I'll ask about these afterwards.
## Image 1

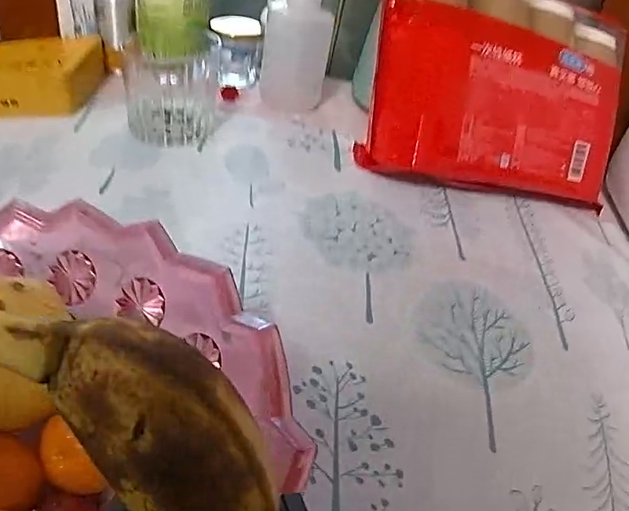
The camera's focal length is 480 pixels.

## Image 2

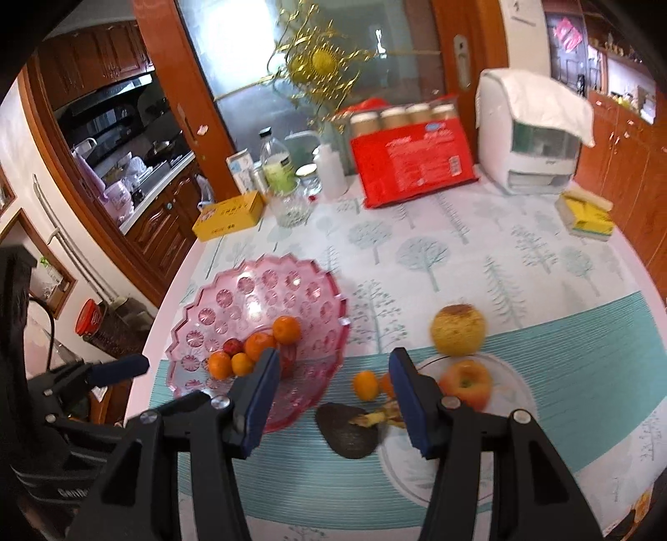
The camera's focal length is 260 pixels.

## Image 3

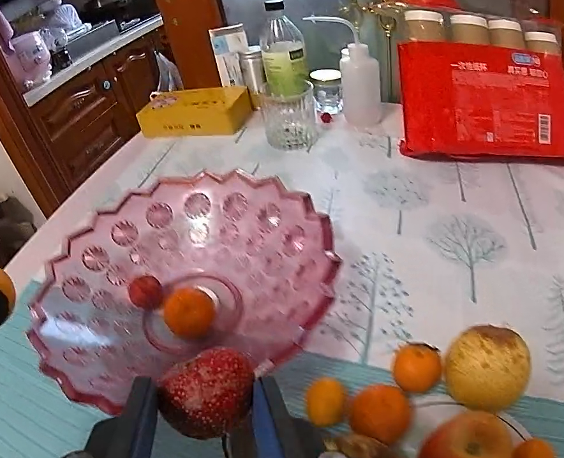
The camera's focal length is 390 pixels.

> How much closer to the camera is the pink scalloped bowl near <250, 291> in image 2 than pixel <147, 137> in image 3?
10.5 in.
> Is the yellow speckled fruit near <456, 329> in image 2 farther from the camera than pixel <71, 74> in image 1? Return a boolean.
False
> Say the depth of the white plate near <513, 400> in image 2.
9.3 in.
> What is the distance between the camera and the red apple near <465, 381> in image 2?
8.9 in.
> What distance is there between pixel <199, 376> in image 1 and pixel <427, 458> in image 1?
7.8 in.
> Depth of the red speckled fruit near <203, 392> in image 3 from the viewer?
4.2 in.
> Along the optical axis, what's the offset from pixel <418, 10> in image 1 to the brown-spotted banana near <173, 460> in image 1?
-10.1 in.
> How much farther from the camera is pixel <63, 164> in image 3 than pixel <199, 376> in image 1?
47.7 in.
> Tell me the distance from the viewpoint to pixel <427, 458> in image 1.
9.8 in.
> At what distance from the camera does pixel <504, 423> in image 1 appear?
10.9 in.
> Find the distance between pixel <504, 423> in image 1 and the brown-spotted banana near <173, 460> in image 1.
10.0 in.
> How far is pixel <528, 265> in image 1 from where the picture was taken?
15.4 in.
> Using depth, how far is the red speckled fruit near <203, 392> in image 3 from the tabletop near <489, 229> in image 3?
16.0 in.
